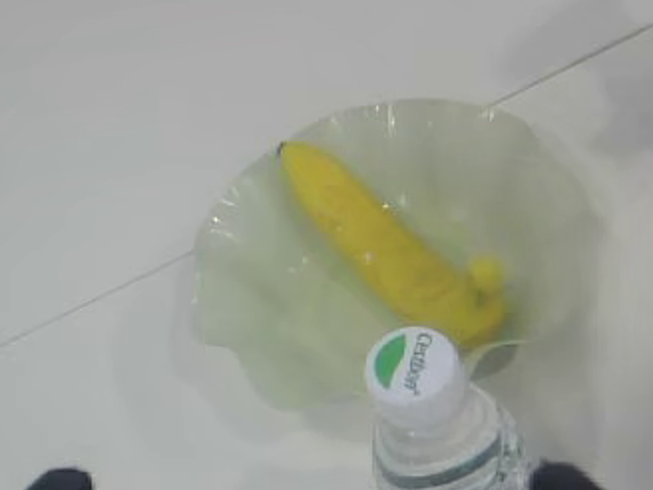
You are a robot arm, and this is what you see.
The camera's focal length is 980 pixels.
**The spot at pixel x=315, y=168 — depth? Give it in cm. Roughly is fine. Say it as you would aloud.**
Fifty-eight centimetres

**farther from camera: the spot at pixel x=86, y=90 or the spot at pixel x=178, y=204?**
The spot at pixel x=86, y=90

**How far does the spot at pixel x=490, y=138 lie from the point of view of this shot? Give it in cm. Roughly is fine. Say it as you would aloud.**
Fifty-seven centimetres

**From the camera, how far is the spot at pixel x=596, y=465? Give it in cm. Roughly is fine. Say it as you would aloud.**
Forty-seven centimetres

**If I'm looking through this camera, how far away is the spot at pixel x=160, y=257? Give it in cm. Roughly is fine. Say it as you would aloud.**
Sixty-five centimetres

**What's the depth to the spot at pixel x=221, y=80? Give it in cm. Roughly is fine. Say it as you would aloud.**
Seventy-five centimetres

